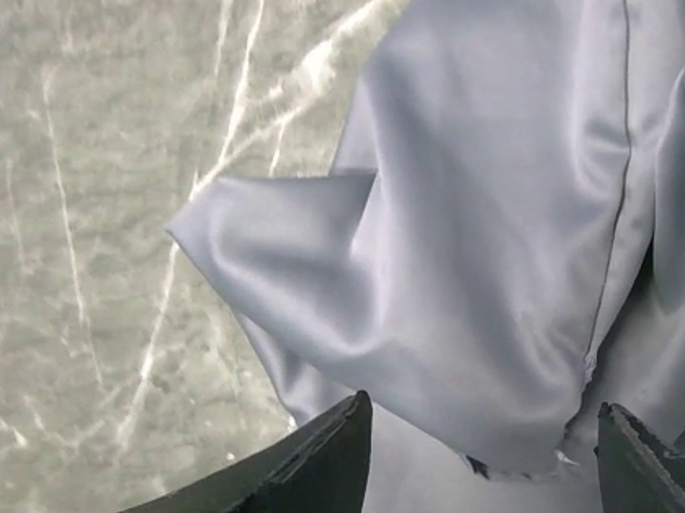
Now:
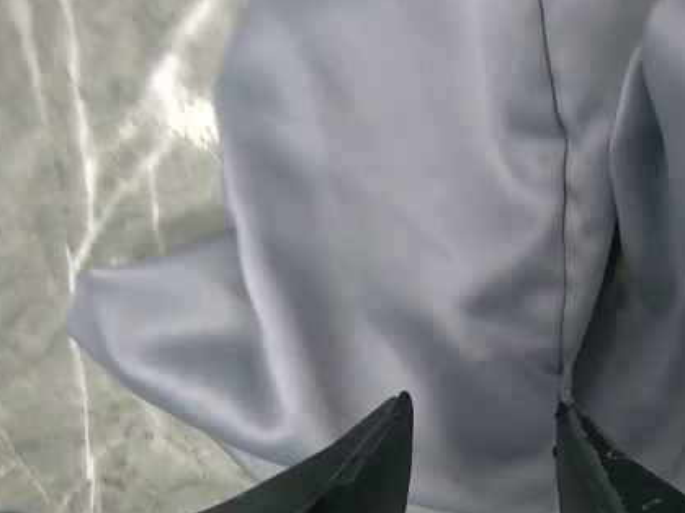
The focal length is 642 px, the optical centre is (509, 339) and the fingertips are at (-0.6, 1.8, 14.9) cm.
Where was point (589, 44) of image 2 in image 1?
[657, 71]
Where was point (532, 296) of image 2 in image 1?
[579, 281]
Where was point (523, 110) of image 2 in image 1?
[602, 121]
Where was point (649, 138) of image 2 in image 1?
out of view
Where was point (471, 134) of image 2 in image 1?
[559, 138]
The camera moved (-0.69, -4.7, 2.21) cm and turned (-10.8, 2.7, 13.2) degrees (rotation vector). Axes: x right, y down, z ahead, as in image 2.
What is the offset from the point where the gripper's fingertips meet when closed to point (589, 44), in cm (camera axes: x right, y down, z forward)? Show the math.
In image 1: (657, 71)
Lens distortion: small
With the camera's turn undone = (657, 71) rotated by (10.8, -2.7, -13.2) degrees = (554, -109)
Parallax in y = -109 - 44 = -153 px
Pixels from centre = -109 - 339 = -448 px
Depth = (focal length * move down - pixels from centre * move ahead) / parallax = (642 * (-4.7) - (-448) * 2.21) / (-153) = (-3017.4 - (-990.08)) / (-153) = -2027.32 / (-153) = 13.3 cm
Right of the camera = (x - centre x) * depth / focal length = (589 - 509) * 13.3 / 642 = 1.7 cm
Down from the camera = (y - centre y) * depth / focal length = (44 - 339) * 13.3 / 642 = -6.1 cm
Offset = (right, down, depth) - fingertips = (1.7, -6.1, 13.3) - (-0.6, 1.8, 14.9) = (2.3, -7.9, -1.6) cm
Would closing now pinch that exact spot? no
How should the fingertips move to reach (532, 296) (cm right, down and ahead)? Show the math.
In image 1: (579, 281)
Lens distortion: small
With the camera's turn undone = (579, 281) rotated by (10.8, -2.7, -13.2) degrees = (521, 145)
Parallax in y = 145 - 296 = -151 px
Pixels from centre = 145 - 339 = -194 px
Depth = (focal length * move down - pixels from centre * move ahead) / parallax = (642 * (-4.7) - (-194) * 2.21) / (-151) = (-3017.4 - (-428.74)) / (-151) = -2588.66 / (-151) = 17.1 cm
Right of the camera = (x - centre x) * depth / focal length = (532 - 509) * 17.1 / 642 = 0.6 cm
Down from the camera = (y - centre y) * depth / focal length = (296 - 339) * 17.1 / 642 = -1.1 cm
Offset = (right, down, depth) - fingertips = (0.6, -1.1, 17.1) - (-0.6, 1.8, 14.9) = (1.2, -2.9, 2.2) cm
Would closing now pinch that exact spot? no
